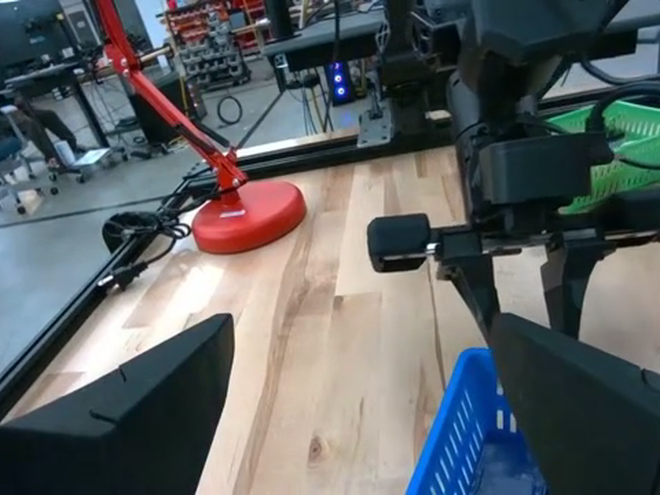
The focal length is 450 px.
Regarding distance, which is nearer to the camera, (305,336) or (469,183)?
(469,183)

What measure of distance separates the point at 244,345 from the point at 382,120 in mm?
486

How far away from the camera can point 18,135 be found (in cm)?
371.5

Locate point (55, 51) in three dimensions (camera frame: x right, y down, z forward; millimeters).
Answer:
(-2295, -1639, 3668)

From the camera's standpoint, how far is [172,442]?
7.3cm

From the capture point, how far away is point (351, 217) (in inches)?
20.76

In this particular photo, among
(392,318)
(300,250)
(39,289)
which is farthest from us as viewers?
(39,289)

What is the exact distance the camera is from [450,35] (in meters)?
0.289

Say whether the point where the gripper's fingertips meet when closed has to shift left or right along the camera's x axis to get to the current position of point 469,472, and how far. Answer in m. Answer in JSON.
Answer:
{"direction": "right", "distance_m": 0.064}

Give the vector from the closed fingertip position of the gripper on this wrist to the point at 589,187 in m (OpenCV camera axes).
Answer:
(0.121, -0.050, 0.113)

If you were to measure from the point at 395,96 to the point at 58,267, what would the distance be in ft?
9.003

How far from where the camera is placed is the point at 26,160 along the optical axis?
399.5 centimetres

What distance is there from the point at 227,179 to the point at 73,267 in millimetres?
2558

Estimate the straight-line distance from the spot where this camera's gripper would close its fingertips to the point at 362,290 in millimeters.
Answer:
296

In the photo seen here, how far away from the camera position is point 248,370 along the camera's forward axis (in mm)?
350

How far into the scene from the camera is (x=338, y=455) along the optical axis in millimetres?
269

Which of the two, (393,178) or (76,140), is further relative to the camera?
(76,140)

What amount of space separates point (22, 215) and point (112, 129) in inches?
47.88

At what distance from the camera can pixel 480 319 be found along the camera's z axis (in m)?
0.279

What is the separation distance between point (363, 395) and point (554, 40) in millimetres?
236

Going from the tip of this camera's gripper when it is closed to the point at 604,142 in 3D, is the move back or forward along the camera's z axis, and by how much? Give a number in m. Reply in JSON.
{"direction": "forward", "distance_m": 0.112}

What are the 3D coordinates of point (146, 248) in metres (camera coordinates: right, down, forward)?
(-0.240, 0.001, 0.578)

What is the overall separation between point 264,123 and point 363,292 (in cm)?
395.5

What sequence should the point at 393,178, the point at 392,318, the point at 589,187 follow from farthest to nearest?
the point at 393,178, the point at 392,318, the point at 589,187

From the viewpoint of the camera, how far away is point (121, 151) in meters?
4.253

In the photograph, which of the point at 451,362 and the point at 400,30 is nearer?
the point at 451,362

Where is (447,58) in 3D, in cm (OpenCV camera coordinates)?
(7.9, -12.8, 30.2)
